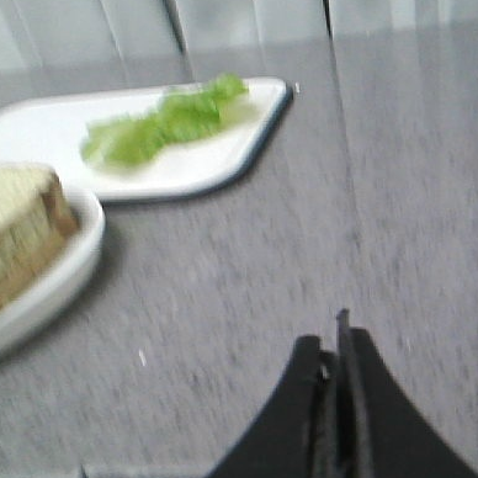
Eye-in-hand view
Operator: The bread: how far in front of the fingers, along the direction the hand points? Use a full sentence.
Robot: Counting only the direction the gripper points, the bread is ahead of the jaw tips by 19 cm.
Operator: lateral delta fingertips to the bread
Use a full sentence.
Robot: Seen from the wrist camera, the bread is offset from the fingertips by 17 cm left.
